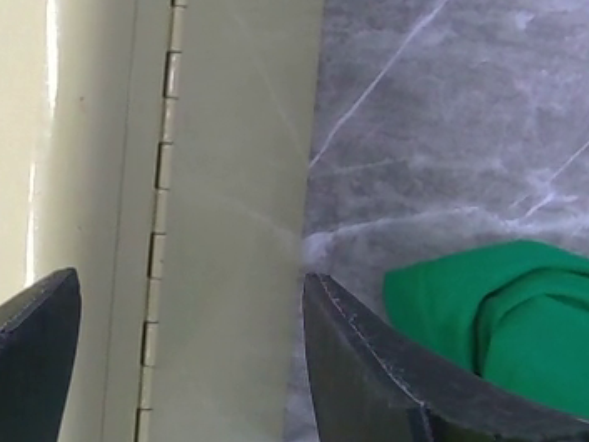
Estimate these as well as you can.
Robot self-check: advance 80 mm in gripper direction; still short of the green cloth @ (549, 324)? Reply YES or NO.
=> NO
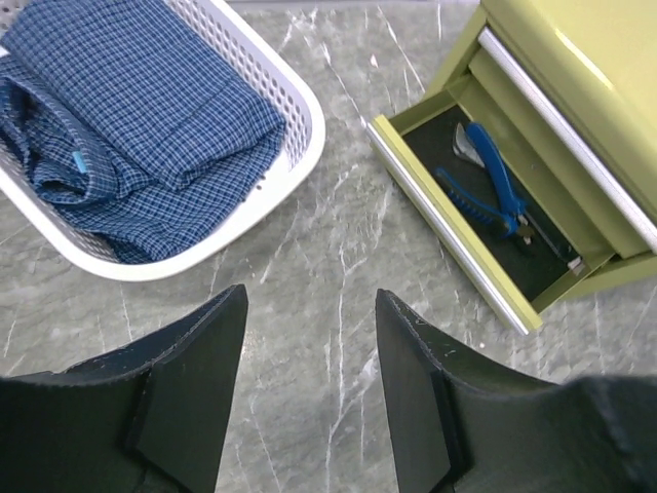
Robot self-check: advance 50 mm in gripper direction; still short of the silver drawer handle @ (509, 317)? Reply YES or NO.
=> YES
